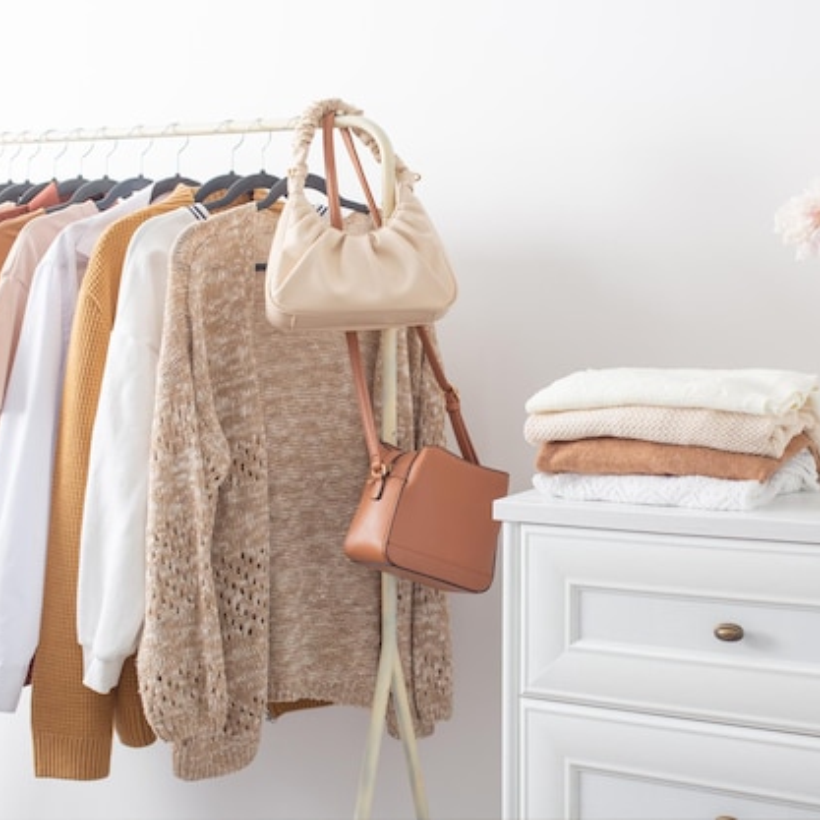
To fit around the cream leather handbag, the fingers should spread 0.2 m.
The maximum extent of the knit cardigan sleeve near x=181, y=535 is roughly 0.6 m.
The distance separating the white shirt sleeve near x=124, y=461 and the cream leather handbag near x=354, y=246 is roughly 0.4 m.
Along its longest axis, the white shirt sleeve near x=124, y=461 measures 0.6 m.
